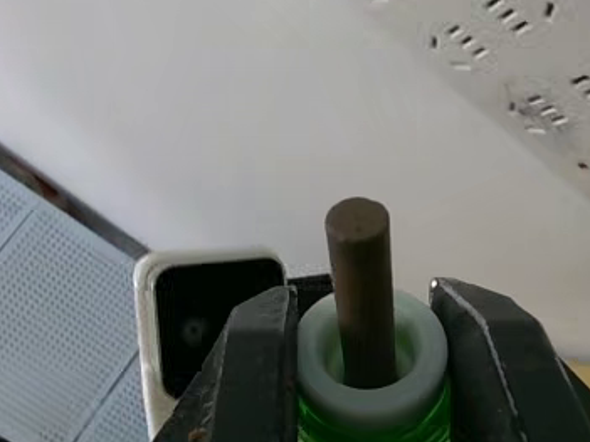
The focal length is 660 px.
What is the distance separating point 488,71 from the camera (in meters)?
0.240

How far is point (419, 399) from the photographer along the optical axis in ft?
0.268

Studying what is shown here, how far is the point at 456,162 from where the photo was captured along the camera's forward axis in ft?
1.216

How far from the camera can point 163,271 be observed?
0.211 m

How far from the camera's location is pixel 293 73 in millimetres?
396

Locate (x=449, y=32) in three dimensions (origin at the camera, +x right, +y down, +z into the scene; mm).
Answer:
(55, -67, 234)

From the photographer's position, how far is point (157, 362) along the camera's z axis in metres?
0.206

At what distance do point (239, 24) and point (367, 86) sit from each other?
8.6cm

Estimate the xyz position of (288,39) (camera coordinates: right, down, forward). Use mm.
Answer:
(-3, -100, 365)

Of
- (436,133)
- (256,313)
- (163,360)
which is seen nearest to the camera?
(256,313)

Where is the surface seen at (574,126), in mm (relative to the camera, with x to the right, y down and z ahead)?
(102, -34, 237)

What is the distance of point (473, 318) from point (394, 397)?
0.046 feet

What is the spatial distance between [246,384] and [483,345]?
2.9 centimetres

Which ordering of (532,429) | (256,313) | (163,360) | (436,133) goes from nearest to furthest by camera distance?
(532,429)
(256,313)
(163,360)
(436,133)

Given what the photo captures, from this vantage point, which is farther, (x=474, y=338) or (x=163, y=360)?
(x=163, y=360)

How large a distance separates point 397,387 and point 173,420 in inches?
1.13

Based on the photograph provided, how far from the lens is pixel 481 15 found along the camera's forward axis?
0.711 ft

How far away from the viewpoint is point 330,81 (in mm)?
378

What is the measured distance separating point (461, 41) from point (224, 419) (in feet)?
0.648

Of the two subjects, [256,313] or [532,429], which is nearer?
[532,429]

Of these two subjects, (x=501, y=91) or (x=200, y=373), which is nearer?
(x=200, y=373)

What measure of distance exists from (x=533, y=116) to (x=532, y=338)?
0.189m

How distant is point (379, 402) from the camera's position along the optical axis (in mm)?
81
